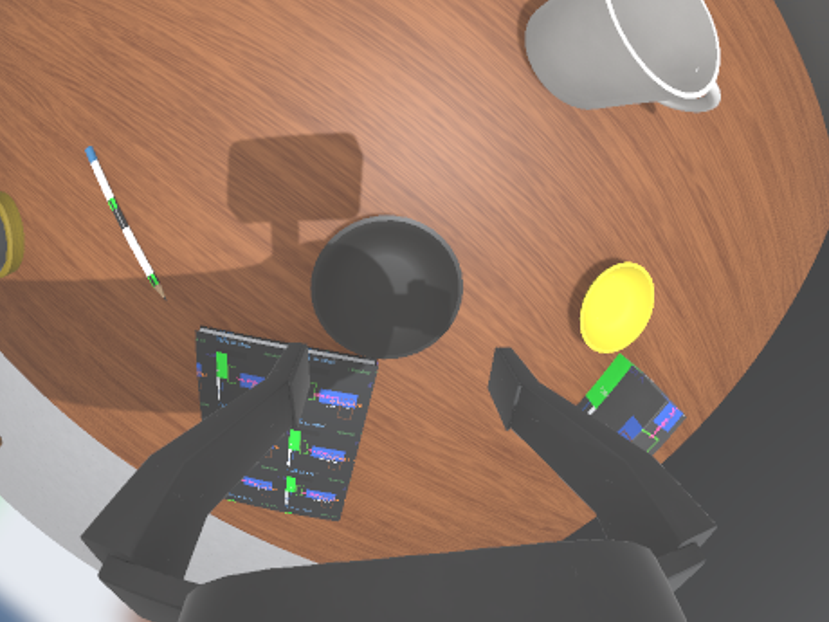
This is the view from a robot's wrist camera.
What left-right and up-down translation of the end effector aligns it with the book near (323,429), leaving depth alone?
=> 5.5 centimetres left, then 13.8 centimetres down
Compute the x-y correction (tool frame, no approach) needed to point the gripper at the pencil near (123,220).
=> 20.8 centimetres left, then 4.8 centimetres up
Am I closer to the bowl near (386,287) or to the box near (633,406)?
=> the bowl
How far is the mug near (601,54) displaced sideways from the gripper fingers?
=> 10.3 centimetres right
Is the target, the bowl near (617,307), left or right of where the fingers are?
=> right
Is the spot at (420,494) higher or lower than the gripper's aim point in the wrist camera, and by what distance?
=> 24.5 centimetres down
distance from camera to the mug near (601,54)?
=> 12.1 centimetres
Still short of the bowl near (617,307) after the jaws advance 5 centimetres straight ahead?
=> yes
